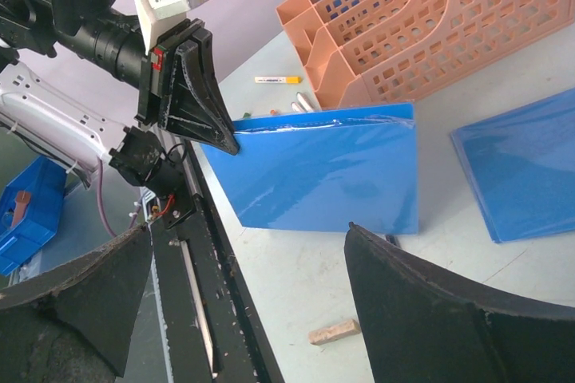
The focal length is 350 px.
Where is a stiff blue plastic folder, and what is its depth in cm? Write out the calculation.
Pixel: (319, 173)
Endpoints: (216, 174), (416, 168)
Size in pixels = sqrt((416 - 216)**2 + (174 - 168)**2) = 200 px
Real size ~ 21.7 cm
Distance from the camera = focal length * real size / size in pixels = 350 * 21.7 / 200 = 38.0 cm
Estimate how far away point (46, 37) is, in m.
0.334
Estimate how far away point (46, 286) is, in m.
0.082
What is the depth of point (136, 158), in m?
0.587
